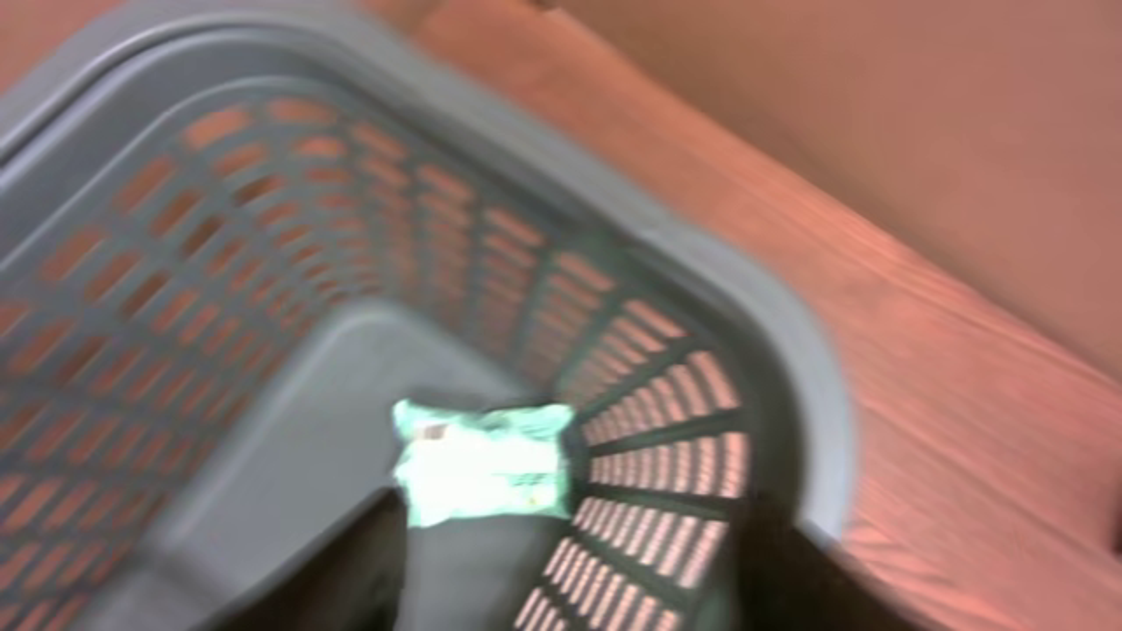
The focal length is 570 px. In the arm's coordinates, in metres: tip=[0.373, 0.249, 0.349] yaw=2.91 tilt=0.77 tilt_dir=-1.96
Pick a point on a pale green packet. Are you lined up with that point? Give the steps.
Pale green packet: at (481, 467)
Spot straight below the gripper: (489, 498)
Offset right in the image ≈ -0.007 m
Offset up in the image ≈ 0.021 m
Image right, in the arm's axes = (cos(yaw), sin(yaw)) = (cos(2.91), sin(2.91)) = (-0.973, 0.230)
Image up, in the arm's axes = (-sin(yaw), cos(yaw)) = (-0.230, -0.973)
Move = offset right · image right + offset up · image up = -0.007 · (-0.973, 0.230) + 0.021 · (-0.230, -0.973) = (0.002, -0.022) m
Goal = tip + move = (0.373, 0.249) + (0.002, -0.022) = (0.375, 0.227) m
Length of the move = √(0.002² + (-0.022)²) = 0.022 m
Lined up (within 0.02 m)? 0.022 ≥ 0.02, so no
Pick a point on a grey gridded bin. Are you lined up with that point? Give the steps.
Grey gridded bin: at (309, 239)
Spot straight below the gripper: (489, 498)
Offset right in the image ≈ -0.114 m
Offset up in the image ≈ 0.143 m
Image right, in the arm's axes = (cos(yaw), sin(yaw)) = (cos(2.91), sin(2.91)) = (-0.973, 0.230)
Image up, in the arm's axes = (-sin(yaw), cos(yaw)) = (-0.230, -0.973)
Move = offset right · image right + offset up · image up = -0.114 · (-0.973, 0.230) + 0.143 · (-0.230, -0.973) = (0.078, -0.165) m
Goal = tip + move = (0.373, 0.249) + (0.078, -0.165) = (0.451, 0.084) m
Length of the move = √(0.078² + (-0.165)²) = 0.183 m
Lined up (within 0.02 m)? 0.183 ≥ 0.02, so no
